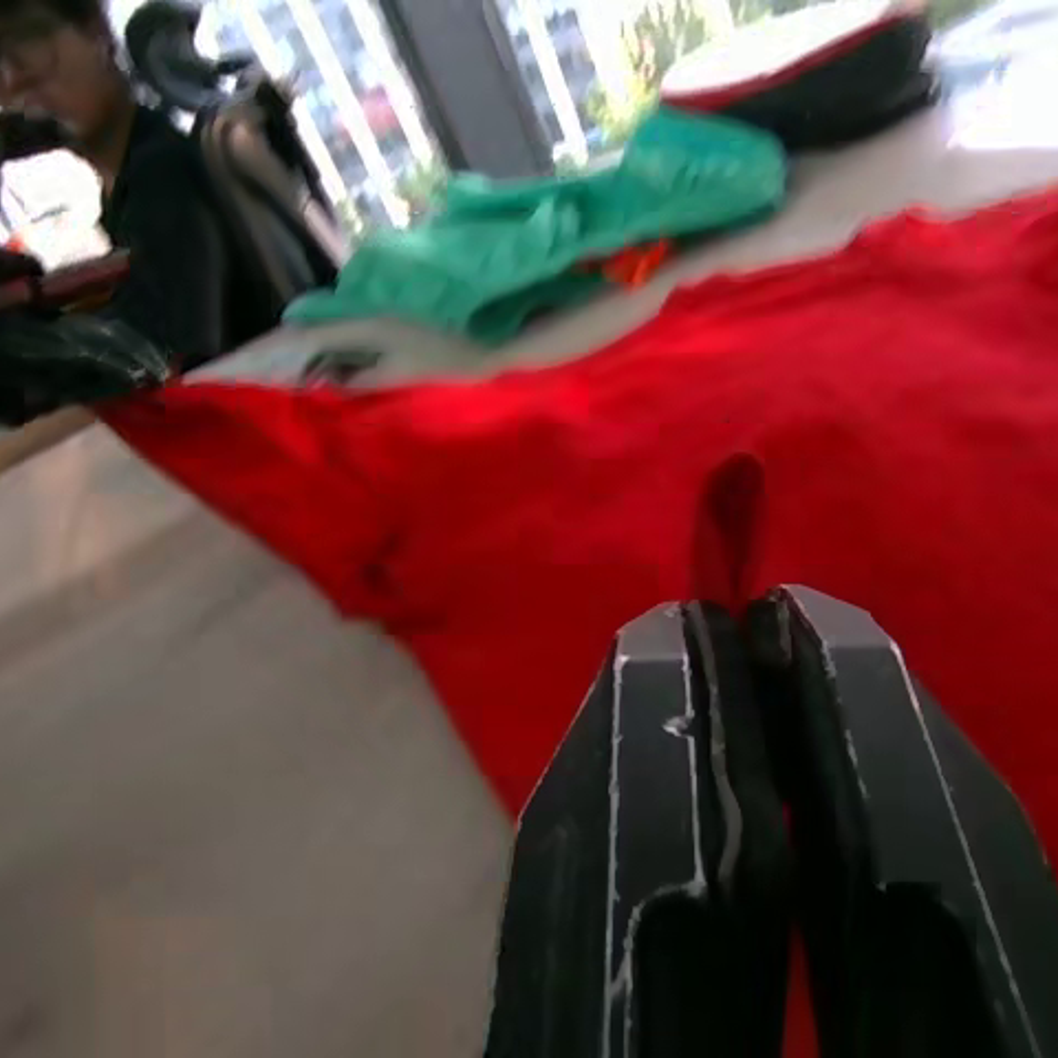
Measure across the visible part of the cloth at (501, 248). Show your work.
Physical size ≈ 32.4 cm
Edge pixels: (357, 317), (752, 130)
Apparent size = √((752 - 357)² + (317 - 130)²) = 437 px
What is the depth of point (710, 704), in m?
0.07
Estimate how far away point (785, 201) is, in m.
0.55
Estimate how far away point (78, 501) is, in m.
0.50
